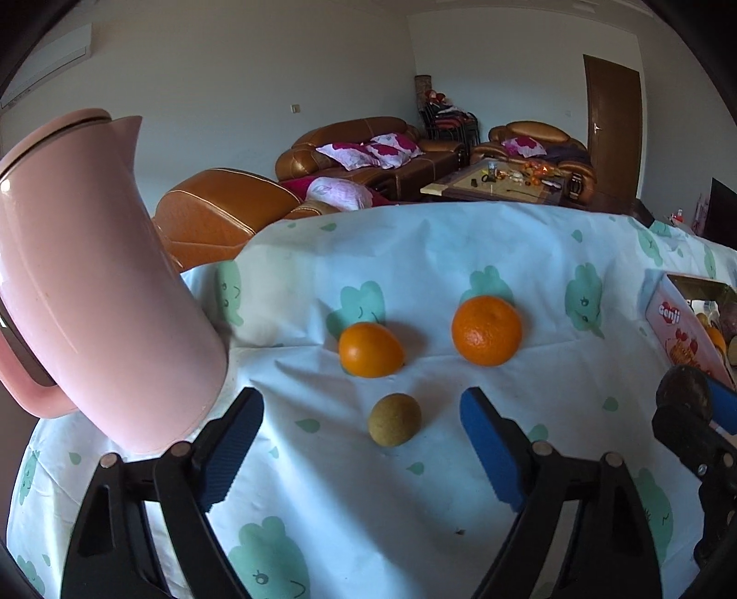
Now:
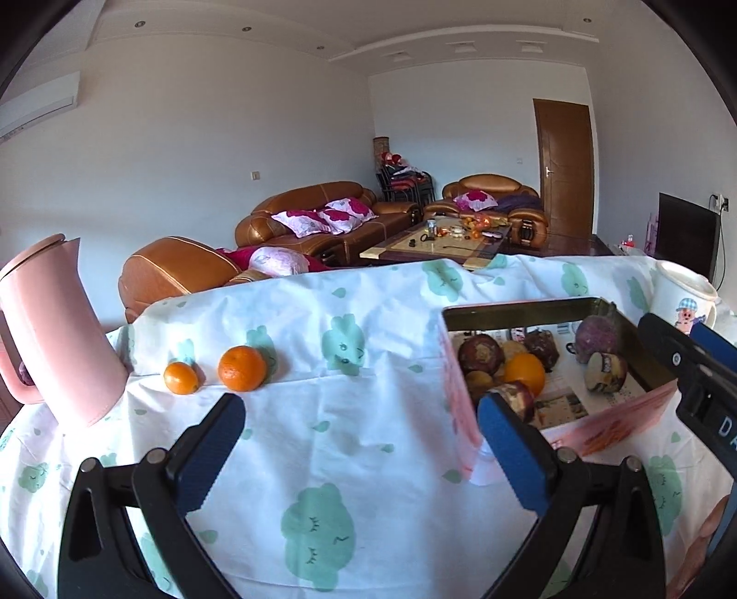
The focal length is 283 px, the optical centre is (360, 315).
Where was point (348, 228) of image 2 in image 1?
[398, 163]
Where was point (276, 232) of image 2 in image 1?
[321, 165]
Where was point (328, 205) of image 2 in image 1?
[374, 140]
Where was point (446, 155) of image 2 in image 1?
[492, 99]
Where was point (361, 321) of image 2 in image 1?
[602, 274]
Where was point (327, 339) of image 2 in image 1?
[570, 291]
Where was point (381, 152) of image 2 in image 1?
[423, 90]
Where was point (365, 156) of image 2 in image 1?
[406, 93]
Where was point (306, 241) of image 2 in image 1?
[356, 174]
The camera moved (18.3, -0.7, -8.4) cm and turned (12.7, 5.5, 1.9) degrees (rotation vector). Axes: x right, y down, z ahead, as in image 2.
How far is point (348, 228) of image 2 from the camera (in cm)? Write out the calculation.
In image 1: (398, 163)
Lens distortion: too large to triangulate
Depth by eye ≈ 258.4 cm
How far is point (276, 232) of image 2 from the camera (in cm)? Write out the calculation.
In image 1: (321, 165)
Lens distortion: too large to triangulate
Depth by eye ≈ 231.9 cm
